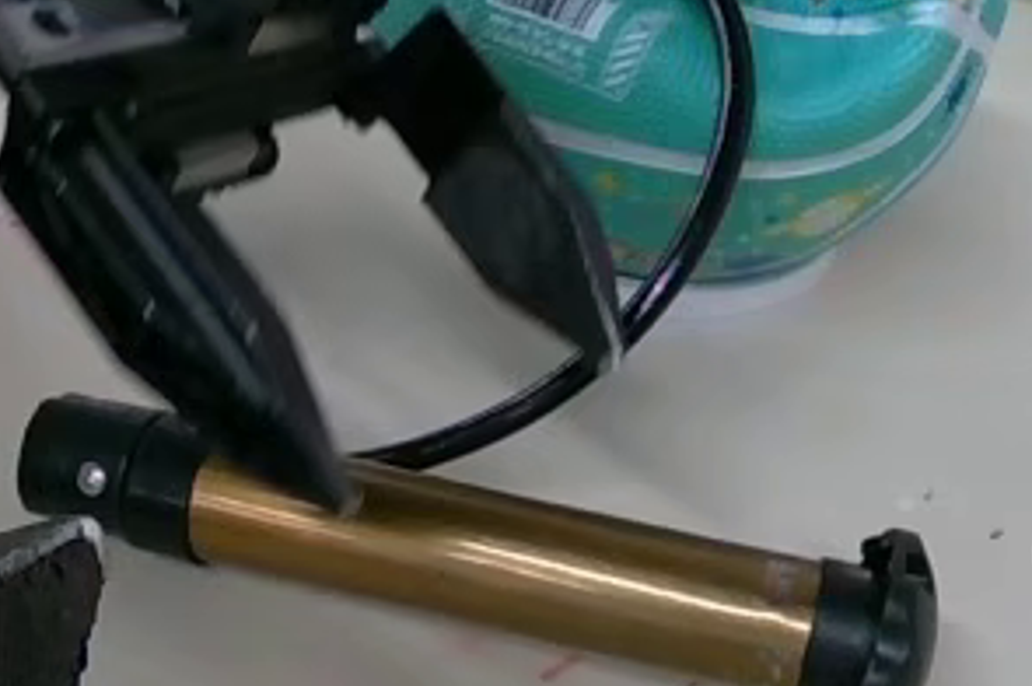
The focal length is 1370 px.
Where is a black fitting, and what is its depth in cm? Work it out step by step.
Location: (869, 659)
Edges: (812, 629), (932, 655)
Size in the image = √((932 - 812)² + (655 - 629)²) = 123 px
Actual size ≈ 2.2 cm
Distance from the camera = focal length · actual size / size in the image = 1370 · 2.2 / 123 = 24.5 cm
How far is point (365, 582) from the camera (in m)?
0.281
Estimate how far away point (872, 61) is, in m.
0.306
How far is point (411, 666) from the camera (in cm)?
28.4
